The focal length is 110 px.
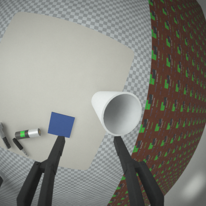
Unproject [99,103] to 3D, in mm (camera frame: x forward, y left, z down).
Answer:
(171, 6, 2)

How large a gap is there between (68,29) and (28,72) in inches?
5.50

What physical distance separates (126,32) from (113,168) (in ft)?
1.437

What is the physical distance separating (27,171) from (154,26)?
1.831m

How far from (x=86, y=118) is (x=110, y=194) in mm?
430

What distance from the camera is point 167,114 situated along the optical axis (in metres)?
1.440

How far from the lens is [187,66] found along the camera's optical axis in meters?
1.446

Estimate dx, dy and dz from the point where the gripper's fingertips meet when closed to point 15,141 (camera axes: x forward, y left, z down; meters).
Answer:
(0.052, 0.210, 0.052)

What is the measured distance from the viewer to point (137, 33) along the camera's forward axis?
0.840ft

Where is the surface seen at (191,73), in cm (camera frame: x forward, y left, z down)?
(153.8, -179.5, -57.6)

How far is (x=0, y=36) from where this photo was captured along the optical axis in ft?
0.446

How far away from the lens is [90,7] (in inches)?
7.84

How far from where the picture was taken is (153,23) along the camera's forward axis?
3.476 ft

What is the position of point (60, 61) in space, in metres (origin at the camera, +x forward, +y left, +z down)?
(0.211, 0.093, -0.094)

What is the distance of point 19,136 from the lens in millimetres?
191

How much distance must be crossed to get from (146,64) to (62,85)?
9.71 inches

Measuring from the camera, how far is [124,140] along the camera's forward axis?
0.314 m

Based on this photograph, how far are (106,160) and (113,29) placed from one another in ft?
1.283

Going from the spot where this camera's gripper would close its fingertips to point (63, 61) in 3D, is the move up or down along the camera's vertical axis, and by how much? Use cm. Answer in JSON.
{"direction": "up", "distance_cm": 14.7}

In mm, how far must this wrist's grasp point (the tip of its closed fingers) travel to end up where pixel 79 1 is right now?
331

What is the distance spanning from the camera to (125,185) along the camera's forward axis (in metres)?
1.562
